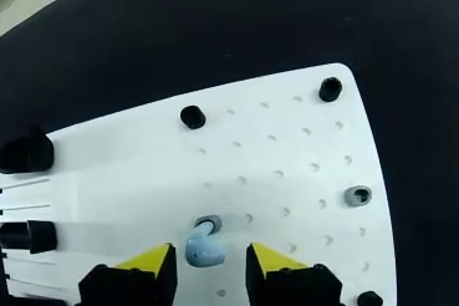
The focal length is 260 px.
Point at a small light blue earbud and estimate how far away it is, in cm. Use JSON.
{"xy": [205, 246], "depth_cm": 10.8}
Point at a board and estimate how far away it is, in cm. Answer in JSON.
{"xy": [259, 142], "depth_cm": 14.6}
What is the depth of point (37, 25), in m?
0.23
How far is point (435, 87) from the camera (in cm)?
13.4
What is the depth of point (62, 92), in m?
0.19
